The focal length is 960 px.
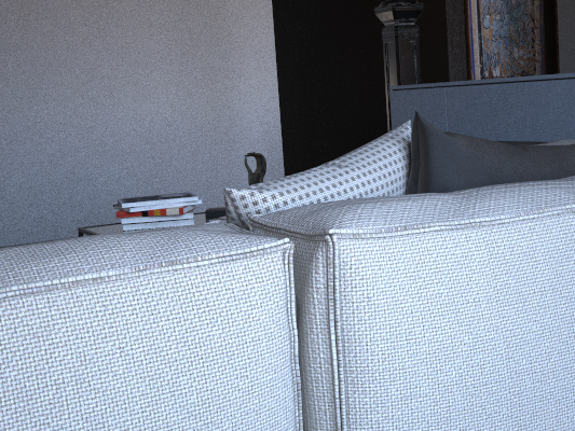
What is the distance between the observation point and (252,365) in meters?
1.21

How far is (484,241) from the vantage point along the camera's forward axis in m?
1.37

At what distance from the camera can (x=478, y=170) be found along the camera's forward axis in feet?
5.62

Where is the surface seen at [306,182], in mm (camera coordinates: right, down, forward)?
(33, -55, 1592)

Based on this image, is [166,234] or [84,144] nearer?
[166,234]

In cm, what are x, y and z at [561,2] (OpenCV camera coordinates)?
(199, -155, 690)

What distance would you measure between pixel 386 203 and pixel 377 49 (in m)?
7.26

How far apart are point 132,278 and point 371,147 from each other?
0.71 meters

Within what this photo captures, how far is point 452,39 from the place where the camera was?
7538 millimetres

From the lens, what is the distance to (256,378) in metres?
1.21

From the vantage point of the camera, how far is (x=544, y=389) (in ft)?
4.54

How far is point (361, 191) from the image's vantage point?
1.65 metres

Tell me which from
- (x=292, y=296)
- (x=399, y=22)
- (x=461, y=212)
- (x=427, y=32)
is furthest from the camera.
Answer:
(x=427, y=32)

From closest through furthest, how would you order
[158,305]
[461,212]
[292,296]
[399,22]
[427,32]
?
[158,305], [292,296], [461,212], [399,22], [427,32]

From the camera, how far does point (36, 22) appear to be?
6.13m

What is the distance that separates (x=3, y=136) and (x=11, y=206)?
0.45m

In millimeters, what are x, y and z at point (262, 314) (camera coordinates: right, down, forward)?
(-31, 126, 1218)

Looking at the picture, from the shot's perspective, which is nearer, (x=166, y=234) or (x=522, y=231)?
(x=166, y=234)

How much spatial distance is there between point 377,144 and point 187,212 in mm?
1645

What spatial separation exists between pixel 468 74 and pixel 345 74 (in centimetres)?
169

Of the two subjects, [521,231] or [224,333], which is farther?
[521,231]

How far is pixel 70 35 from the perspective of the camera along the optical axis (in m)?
6.23

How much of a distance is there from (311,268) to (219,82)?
5.54m
